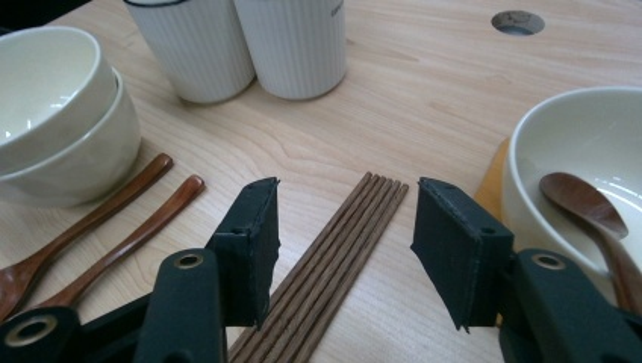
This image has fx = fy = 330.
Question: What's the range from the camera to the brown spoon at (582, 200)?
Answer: 0.181 m.

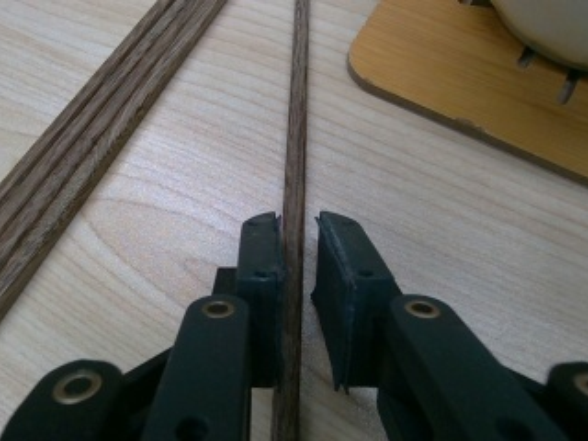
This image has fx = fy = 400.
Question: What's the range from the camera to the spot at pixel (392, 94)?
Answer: 0.132 m.

